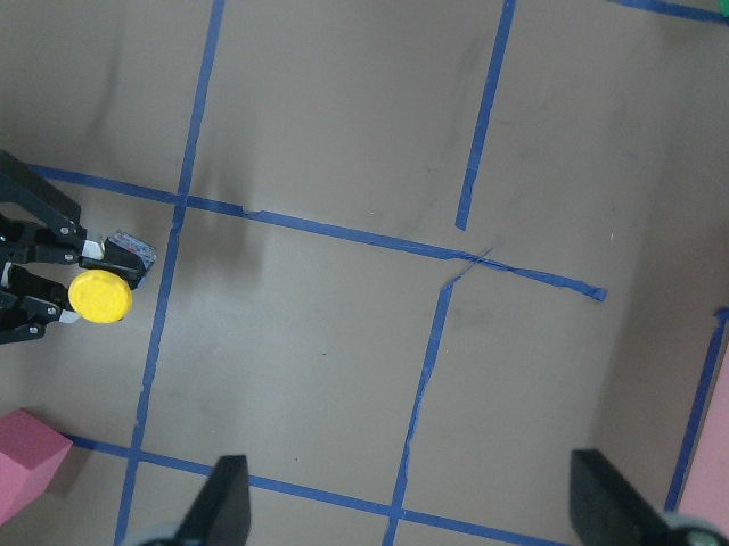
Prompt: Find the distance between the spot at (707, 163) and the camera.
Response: 44.4 centimetres

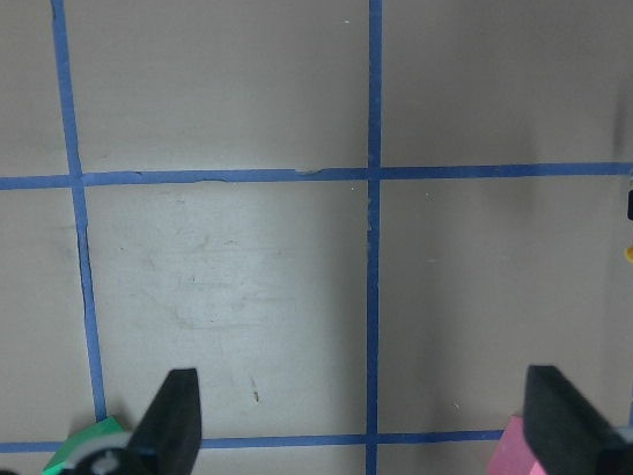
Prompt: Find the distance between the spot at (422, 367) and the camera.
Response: 47.0 centimetres

